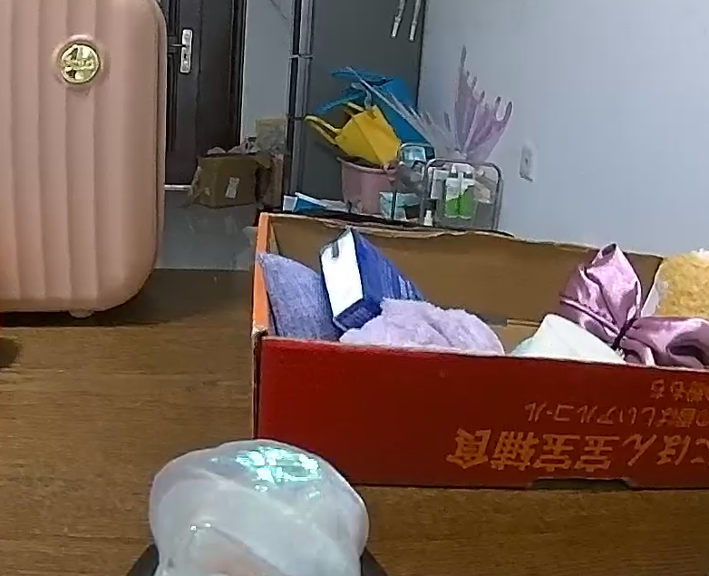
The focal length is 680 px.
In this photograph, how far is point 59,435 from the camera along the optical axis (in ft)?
1.01

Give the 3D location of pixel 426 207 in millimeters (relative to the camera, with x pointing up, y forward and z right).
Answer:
(255, 2122, 228)

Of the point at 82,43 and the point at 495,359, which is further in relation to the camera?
the point at 82,43

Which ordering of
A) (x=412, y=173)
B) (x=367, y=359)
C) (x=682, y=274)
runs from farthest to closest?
(x=412, y=173) → (x=682, y=274) → (x=367, y=359)

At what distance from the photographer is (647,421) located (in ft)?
0.99

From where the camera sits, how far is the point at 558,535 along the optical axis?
0.28 m

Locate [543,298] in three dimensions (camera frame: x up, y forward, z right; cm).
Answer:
(-0.5, 52.6, 15.0)

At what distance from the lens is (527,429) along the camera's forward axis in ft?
0.97

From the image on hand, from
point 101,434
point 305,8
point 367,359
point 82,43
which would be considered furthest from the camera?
point 305,8

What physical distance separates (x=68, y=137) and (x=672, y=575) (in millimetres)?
411

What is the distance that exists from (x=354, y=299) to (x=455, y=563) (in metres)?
0.13

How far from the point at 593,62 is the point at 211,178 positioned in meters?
3.04

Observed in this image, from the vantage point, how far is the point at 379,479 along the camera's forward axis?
299 millimetres

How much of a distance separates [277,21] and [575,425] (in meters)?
4.68

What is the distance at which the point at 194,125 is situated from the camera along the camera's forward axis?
182.90 inches

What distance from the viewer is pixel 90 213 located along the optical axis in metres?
0.41

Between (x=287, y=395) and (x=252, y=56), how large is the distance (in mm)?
4658

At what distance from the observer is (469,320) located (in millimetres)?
328

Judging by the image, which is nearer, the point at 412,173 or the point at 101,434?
the point at 101,434

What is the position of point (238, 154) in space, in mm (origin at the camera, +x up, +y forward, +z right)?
(873, 4301, -725)

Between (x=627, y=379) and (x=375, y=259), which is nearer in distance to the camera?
(x=627, y=379)

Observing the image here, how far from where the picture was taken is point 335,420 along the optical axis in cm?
28.4

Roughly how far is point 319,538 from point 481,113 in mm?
2306
